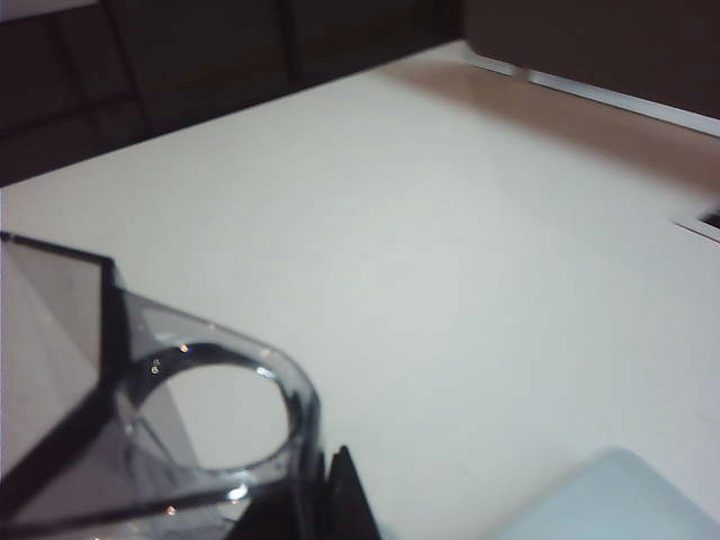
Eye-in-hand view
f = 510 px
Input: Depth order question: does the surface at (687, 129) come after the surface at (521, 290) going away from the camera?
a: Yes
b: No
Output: a: Yes
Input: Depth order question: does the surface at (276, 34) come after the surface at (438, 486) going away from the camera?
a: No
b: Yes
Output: b: Yes
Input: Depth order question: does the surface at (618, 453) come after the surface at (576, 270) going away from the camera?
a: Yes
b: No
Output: b: No
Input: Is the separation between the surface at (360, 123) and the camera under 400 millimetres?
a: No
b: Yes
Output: a: No
